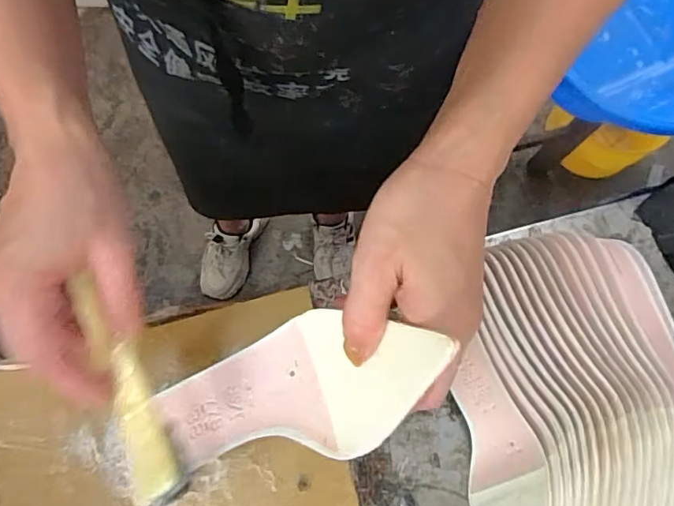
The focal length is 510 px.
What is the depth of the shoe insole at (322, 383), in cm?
26.8
